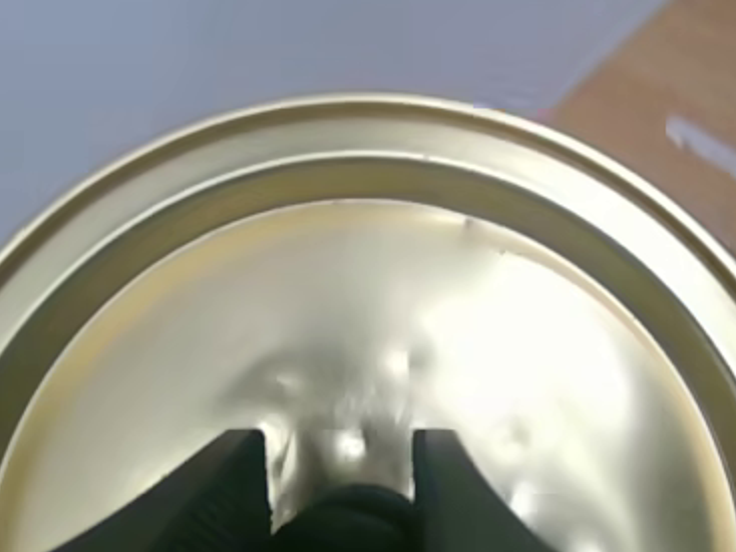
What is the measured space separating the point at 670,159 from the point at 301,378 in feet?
1.005

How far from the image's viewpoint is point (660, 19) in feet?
1.434

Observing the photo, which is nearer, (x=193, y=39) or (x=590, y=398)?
(x=590, y=398)

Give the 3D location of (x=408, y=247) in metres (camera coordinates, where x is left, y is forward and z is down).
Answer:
(-0.008, 0.156, -0.006)

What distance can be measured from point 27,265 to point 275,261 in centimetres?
4.9

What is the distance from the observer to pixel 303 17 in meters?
0.290

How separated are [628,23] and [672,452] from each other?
353 millimetres

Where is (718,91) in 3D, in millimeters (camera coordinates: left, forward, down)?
(-188, 403, -99)

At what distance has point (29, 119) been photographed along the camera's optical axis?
0.822ft

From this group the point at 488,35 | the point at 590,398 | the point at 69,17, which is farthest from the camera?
the point at 488,35

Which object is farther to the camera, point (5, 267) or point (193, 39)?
point (193, 39)

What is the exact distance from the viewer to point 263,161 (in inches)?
6.25

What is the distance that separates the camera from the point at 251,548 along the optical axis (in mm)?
117

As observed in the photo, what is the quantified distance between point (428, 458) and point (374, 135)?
7.0 centimetres

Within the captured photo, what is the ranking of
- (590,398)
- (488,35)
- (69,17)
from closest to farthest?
(590,398)
(69,17)
(488,35)

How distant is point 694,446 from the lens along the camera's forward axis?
0.457ft

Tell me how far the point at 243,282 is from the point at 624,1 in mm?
342

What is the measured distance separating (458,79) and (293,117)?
0.739 feet

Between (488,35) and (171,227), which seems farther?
(488,35)

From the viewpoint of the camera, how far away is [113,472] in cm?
15.3

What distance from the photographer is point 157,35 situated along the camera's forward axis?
25.8 cm

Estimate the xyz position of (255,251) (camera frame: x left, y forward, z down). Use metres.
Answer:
(0.022, 0.159, -0.005)

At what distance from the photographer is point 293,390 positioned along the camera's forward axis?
0.152m
